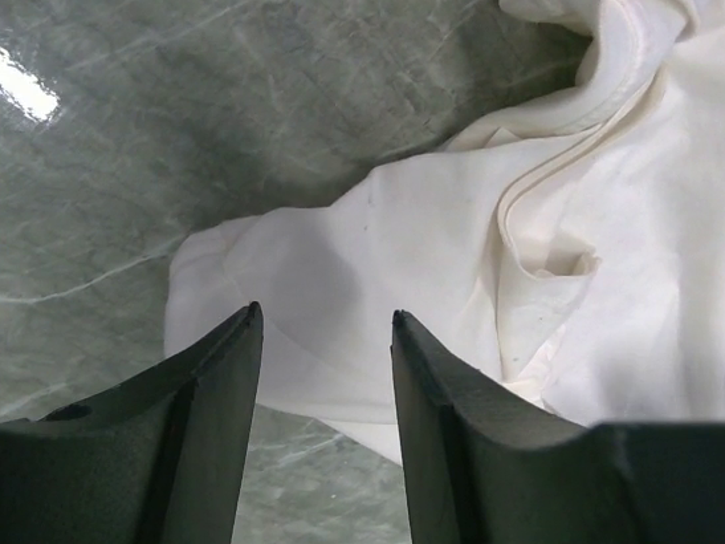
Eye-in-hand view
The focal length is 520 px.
What's the camera depth reading for point (298,352)?
Answer:
about 19.8 cm
What distance separates point (416,175) from the camera?
Answer:
about 18.8 cm
Along the viewing direction, how far away is point (586,220)?
Answer:
about 24.7 cm
What is the Euclidean distance between point (416,175) and point (96,353)?
Answer:
about 13.8 cm
Depth reading at point (96,353)?
Answer:
about 19.4 cm
From where this photo was taken, how far away is point (365,476)?
Answer:
about 29.1 cm
How far do you reckon point (516,289) is from point (298,352)?
Answer:
about 9.5 cm
Depth reading at point (516,289)?
Answer:
about 22.1 cm
